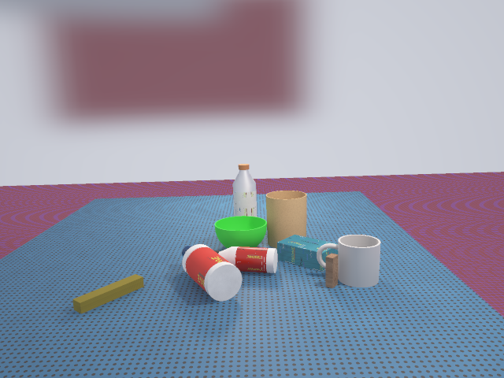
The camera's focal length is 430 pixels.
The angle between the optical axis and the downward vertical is 78 deg.
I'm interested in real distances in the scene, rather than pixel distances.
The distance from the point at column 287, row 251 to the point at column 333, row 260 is 0.157 metres.
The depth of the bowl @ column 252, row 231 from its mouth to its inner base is 0.060 metres.
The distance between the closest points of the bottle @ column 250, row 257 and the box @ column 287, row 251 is 0.036 metres.
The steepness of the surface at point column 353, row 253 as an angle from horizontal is 90 deg.
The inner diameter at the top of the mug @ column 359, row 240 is 0.073 metres.
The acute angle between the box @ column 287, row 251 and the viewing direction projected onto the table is 49 deg.
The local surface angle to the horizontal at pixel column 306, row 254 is 90 deg.
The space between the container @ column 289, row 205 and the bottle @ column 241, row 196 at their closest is 0.099 metres.
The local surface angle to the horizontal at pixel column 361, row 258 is 90 deg.
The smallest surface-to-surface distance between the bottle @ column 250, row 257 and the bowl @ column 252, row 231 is 0.051 metres.
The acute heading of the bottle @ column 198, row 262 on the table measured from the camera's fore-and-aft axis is 28 deg.
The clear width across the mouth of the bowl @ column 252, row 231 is 0.121 metres.
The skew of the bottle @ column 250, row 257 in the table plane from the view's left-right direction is 13 deg.
